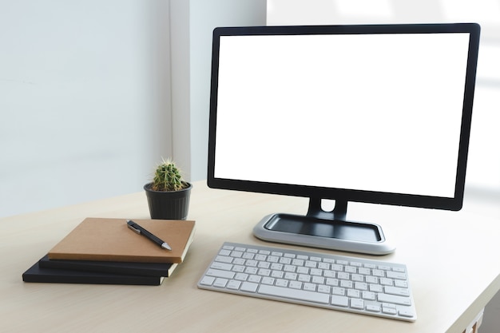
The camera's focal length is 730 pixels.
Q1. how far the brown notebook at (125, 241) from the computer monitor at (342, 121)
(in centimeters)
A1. 37.3

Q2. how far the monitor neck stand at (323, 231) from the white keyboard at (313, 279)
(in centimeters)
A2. 18.1

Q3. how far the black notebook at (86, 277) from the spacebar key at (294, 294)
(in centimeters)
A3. 27.6

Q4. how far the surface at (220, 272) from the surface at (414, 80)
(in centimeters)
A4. 40.3

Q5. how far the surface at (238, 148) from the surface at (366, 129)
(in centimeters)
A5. 20.7

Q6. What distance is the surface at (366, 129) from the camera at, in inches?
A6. 44.1

